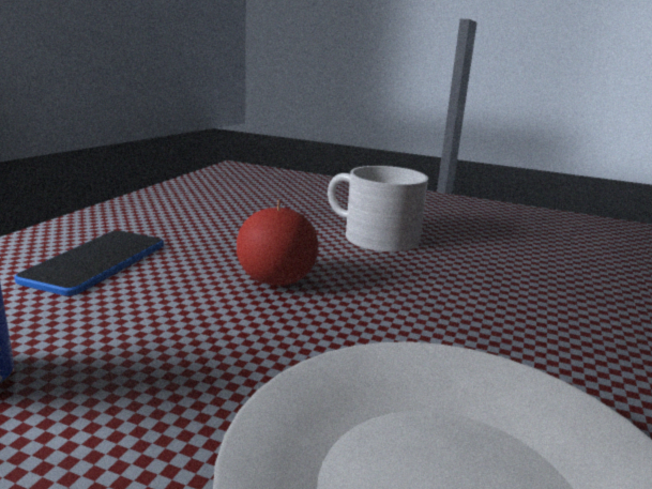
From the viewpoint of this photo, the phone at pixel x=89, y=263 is 53 centimeters away.
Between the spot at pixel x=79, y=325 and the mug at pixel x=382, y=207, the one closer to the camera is the spot at pixel x=79, y=325.
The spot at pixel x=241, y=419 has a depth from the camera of 31 centimeters.
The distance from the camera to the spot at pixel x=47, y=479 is 29 centimeters.
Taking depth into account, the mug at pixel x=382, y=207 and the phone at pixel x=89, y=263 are 31 centimeters apart.
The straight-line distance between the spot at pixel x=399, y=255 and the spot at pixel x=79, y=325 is 34 centimeters.
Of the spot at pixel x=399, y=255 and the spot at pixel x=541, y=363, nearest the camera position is the spot at pixel x=541, y=363.
